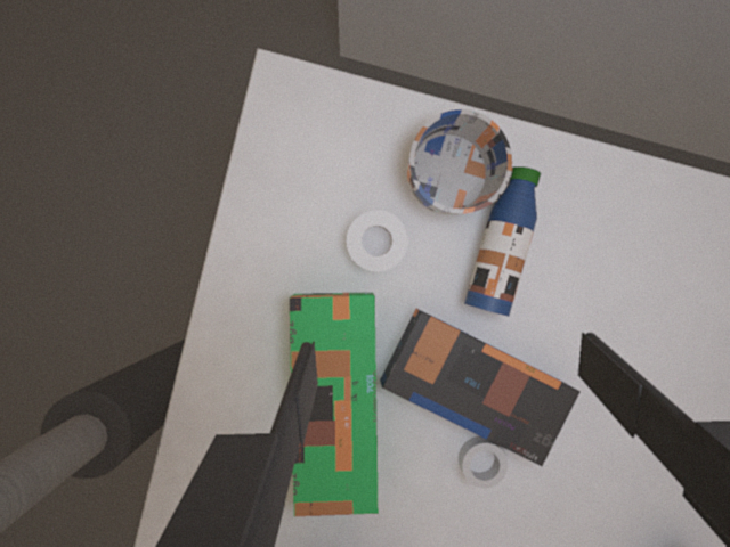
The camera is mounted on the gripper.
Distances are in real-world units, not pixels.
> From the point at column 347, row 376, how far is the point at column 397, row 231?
approximately 0.15 meters
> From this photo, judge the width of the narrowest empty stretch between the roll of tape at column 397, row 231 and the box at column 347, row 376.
approximately 0.02 meters
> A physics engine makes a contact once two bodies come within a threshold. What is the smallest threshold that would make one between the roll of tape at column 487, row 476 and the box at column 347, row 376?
approximately 0.09 meters
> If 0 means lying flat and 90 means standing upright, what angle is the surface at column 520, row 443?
approximately 0°
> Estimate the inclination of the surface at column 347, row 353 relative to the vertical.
approximately 90°
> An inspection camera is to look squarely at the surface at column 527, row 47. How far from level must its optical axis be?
approximately 0°
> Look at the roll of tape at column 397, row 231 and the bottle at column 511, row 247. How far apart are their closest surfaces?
approximately 0.07 meters
